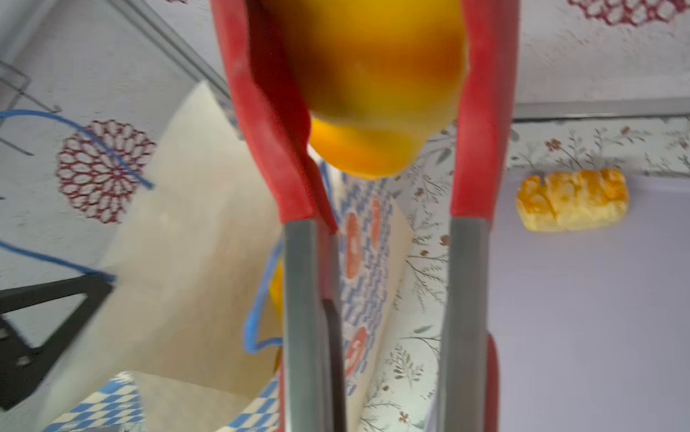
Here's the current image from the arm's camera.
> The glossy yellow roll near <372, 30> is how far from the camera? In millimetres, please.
94 mm.
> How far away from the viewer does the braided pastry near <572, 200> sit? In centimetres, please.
37.5 cm.
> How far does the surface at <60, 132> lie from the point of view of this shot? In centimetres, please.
65.5 cm.
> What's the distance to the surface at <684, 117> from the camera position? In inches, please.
15.3 in.
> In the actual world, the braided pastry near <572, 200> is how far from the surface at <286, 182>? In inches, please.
15.5 in.
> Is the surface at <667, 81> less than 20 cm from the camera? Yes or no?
No.
